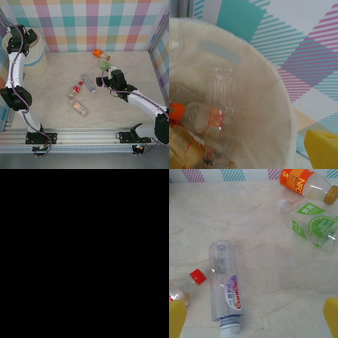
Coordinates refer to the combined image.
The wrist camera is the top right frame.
Right or left: which way to slide the gripper toward the orange-capped bottle seen at [195, 118]? Format: JSON

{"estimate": "left"}

how far ahead along the gripper direction is the orange-capped bottle seen at [195, 118]
Report lengths in centimetres. Format: JSON

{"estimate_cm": 15.0}

Current distance from fingertips to the bag-lined bin seen at [271, 116]? Report lengths in centimetres. Format: JSON

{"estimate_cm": 12.9}

